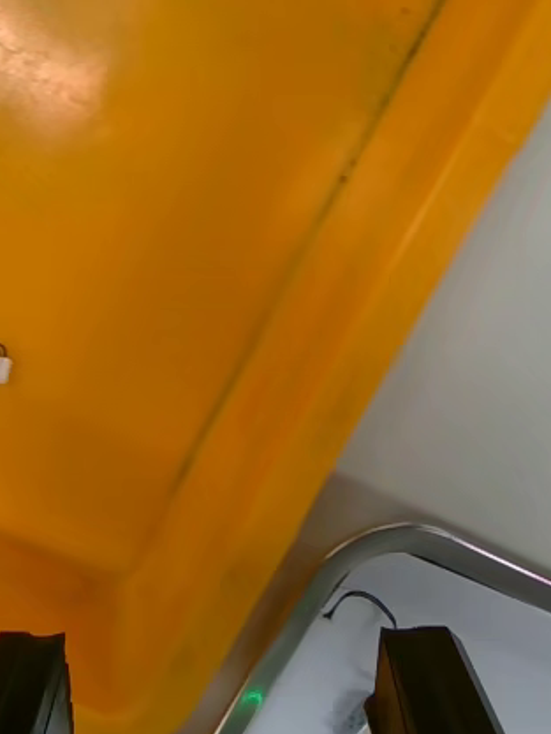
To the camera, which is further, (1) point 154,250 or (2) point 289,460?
(1) point 154,250

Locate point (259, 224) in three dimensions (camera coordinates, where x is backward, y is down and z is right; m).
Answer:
(-0.242, -0.050, -0.006)

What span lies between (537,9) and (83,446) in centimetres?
19.9

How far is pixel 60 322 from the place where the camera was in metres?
0.238

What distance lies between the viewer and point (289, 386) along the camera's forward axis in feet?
0.694

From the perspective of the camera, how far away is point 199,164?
9.13 inches

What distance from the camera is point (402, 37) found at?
233mm

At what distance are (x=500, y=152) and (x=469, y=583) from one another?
18.8 centimetres

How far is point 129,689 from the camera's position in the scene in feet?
0.707

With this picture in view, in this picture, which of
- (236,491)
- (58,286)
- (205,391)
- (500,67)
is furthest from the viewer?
(205,391)

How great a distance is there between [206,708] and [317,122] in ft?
0.757

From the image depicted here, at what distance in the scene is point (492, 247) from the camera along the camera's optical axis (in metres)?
0.264

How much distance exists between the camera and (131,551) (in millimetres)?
268

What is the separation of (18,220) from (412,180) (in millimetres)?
129

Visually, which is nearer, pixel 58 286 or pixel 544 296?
pixel 58 286

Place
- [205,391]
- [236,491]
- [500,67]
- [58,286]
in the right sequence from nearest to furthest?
[500,67], [236,491], [58,286], [205,391]

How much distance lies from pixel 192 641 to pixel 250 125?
0.544 ft

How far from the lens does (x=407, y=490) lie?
28.6 centimetres

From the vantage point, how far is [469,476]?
0.948 ft

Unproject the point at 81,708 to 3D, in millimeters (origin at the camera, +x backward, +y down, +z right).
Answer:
(-208, 102, -58)

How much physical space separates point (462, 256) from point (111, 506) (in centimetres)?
16.2

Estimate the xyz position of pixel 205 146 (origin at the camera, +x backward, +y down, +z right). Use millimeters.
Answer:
(-231, -75, -24)

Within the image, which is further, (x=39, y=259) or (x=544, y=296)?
(x=544, y=296)
